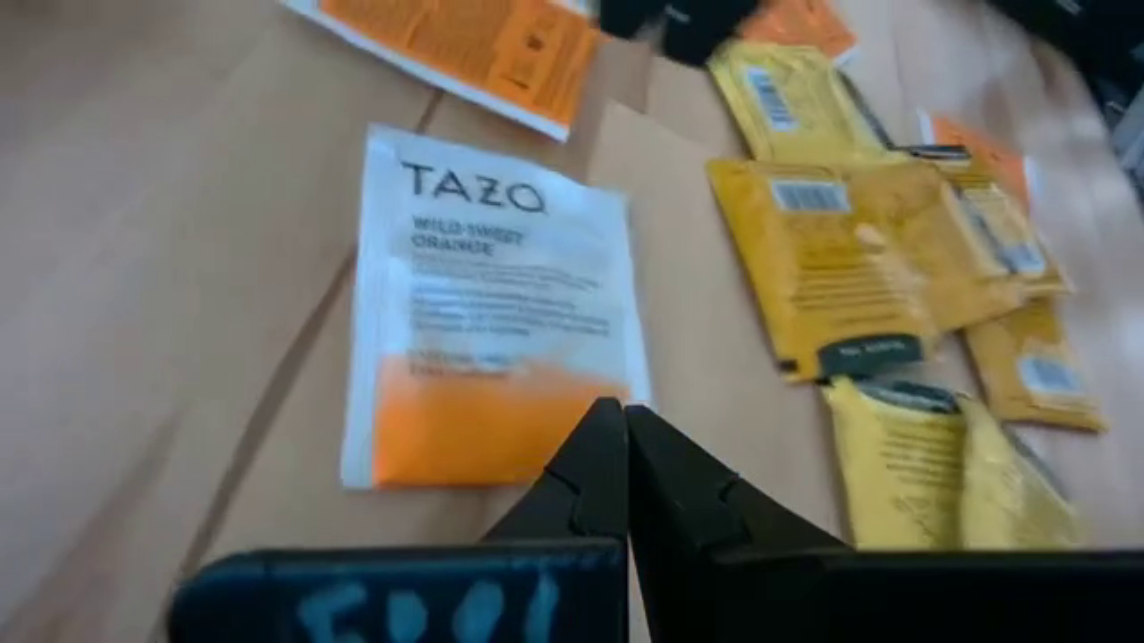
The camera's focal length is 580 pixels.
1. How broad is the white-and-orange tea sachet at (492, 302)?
approximately 0.068 m
